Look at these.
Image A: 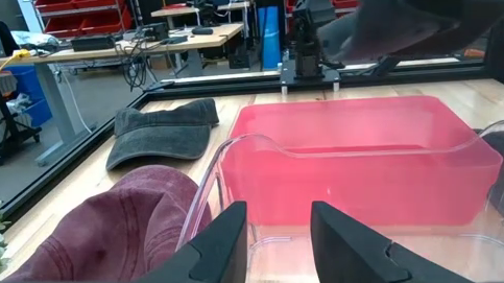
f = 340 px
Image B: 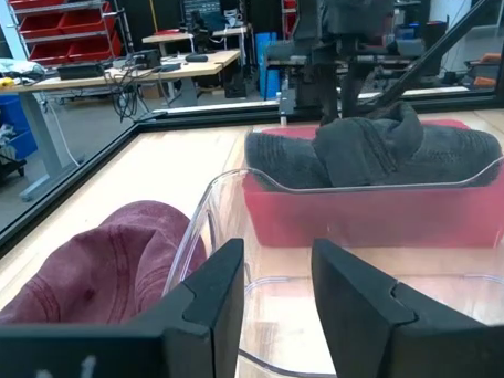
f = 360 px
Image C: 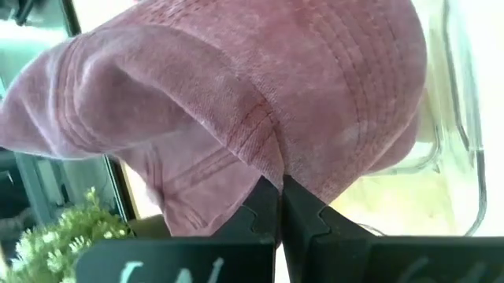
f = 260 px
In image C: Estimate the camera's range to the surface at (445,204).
0.7 ft
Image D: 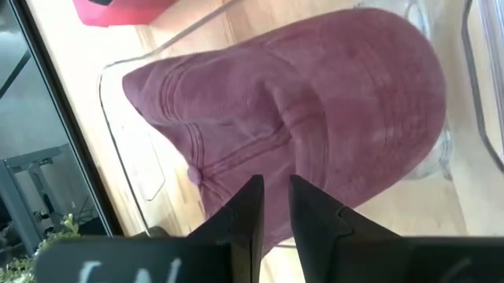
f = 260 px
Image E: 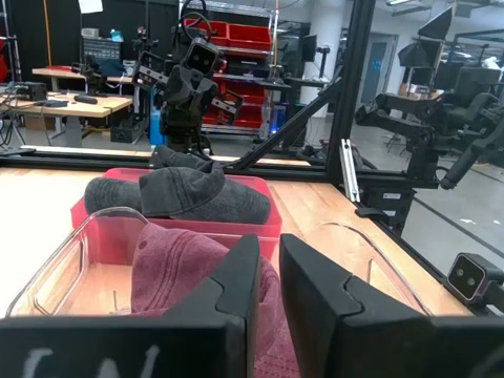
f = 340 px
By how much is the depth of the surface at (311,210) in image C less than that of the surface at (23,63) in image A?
6.6 ft
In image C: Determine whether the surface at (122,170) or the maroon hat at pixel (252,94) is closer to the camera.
The maroon hat at pixel (252,94)
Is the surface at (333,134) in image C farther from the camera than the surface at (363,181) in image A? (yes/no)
No
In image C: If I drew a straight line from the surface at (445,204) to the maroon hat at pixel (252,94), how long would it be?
0.7 ft
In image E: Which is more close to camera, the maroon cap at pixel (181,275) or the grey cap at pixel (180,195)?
The maroon cap
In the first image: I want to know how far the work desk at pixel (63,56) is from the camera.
6.7 ft
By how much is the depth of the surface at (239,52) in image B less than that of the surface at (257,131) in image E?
5.0 ft
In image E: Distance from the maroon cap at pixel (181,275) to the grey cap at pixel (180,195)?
0.5 ft
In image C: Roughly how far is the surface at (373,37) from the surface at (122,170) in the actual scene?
1.7 ft
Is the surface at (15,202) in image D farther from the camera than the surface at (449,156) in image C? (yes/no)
Yes
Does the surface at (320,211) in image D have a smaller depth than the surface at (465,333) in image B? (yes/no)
No
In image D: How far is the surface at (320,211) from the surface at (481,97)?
0.6 ft
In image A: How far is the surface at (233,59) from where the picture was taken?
7.8 ft
